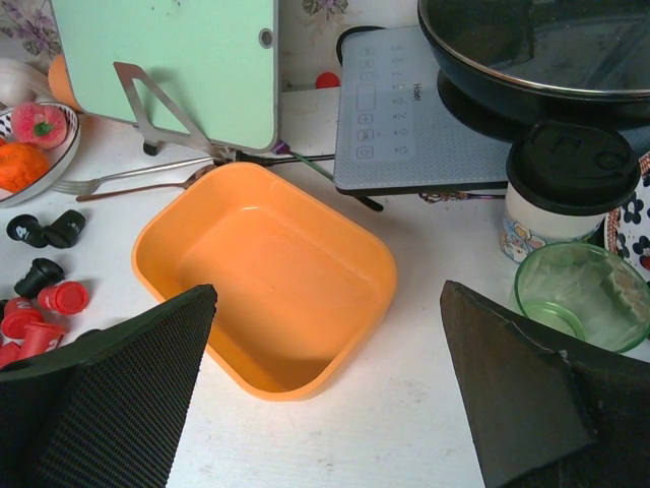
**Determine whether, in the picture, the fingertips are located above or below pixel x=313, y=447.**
Above.

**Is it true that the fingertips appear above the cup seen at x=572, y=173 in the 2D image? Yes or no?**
No.

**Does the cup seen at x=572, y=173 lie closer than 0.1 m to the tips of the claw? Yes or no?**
No.

